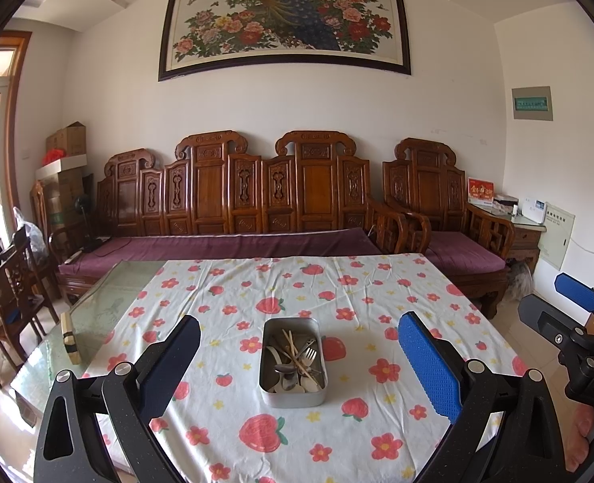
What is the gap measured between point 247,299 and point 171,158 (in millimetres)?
1359

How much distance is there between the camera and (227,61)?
4.258ft

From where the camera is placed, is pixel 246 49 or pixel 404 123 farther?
pixel 404 123

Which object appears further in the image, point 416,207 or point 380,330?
point 416,207

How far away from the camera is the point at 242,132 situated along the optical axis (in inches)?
59.10

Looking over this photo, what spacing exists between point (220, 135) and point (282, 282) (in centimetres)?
116.1

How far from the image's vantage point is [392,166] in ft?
5.030

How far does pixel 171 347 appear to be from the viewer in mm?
83

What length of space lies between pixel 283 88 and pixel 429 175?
1164 mm

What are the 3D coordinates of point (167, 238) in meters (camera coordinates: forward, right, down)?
(1.489, -0.864, -0.023)

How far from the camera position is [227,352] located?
509mm

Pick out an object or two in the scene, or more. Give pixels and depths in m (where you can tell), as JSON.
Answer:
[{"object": "rectangular metal tin", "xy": [269, 391]}, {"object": "carved wooden sofa", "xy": [236, 198], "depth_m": 1.547}, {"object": "glass-topped table", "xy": [112, 295]}, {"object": "strawberry-print tablecloth", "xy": [340, 295], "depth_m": 0.722}]

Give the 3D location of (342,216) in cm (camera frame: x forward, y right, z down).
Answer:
(157.4, 29.7, -16.2)

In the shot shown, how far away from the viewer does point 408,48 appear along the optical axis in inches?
49.03

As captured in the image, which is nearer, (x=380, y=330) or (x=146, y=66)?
(x=380, y=330)

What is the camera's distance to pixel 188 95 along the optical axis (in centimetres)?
138.4

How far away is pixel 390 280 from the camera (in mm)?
795

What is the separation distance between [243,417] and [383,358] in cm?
32.0
